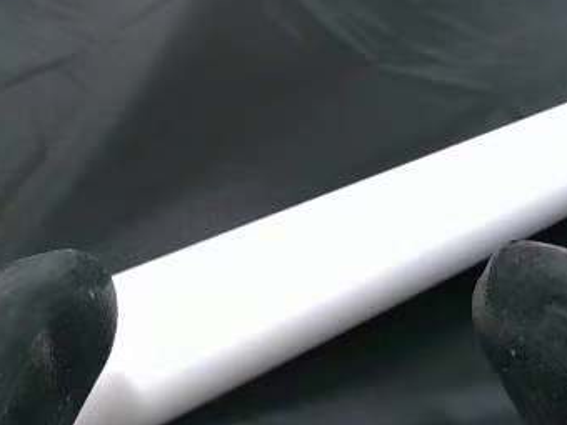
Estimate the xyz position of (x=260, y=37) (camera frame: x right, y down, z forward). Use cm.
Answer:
(-1.2, -8.7, 33.6)

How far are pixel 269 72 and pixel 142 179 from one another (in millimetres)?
90

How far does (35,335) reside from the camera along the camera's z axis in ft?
0.234

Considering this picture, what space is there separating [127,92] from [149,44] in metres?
0.053

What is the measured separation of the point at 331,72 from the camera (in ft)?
0.967

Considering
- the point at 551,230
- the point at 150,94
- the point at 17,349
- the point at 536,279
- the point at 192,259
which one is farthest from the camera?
the point at 150,94

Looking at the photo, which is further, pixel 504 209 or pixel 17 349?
pixel 504 209

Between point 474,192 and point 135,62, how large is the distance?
0.693ft

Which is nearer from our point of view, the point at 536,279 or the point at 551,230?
the point at 536,279

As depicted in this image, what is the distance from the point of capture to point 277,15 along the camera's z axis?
0.356 meters

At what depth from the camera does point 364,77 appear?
0.288 m

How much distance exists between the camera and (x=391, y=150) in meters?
0.234

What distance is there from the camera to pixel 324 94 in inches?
10.94

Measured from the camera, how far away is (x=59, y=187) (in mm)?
243

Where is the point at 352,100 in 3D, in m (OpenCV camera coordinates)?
(0.027, -0.044, 0.271)

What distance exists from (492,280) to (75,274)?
0.060m

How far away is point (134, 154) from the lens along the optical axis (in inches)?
10.09

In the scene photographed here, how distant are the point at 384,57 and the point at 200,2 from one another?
13.0 centimetres

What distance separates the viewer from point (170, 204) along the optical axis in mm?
223

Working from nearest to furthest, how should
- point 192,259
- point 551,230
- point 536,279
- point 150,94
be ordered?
point 536,279 < point 192,259 < point 551,230 < point 150,94

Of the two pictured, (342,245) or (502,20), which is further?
(502,20)

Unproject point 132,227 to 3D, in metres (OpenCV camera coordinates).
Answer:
(-0.049, 0.005, 0.215)

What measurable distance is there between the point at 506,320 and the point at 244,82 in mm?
218
